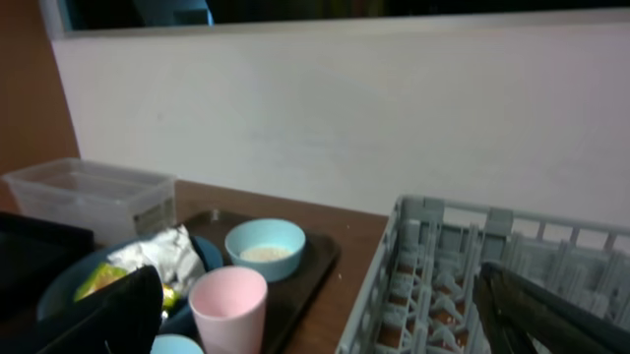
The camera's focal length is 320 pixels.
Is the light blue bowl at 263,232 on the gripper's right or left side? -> Left.
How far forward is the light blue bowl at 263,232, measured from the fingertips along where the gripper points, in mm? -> 370mm.
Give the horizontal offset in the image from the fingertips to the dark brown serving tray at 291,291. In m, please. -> 0.030m left.
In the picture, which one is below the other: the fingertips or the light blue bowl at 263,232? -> The fingertips.
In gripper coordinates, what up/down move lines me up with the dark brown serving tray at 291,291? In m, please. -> 0.262m down.
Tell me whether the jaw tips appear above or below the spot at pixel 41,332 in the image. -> Above.
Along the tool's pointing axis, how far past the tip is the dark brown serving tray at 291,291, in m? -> 0.267m.
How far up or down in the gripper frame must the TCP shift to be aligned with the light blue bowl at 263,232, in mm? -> 235mm down.
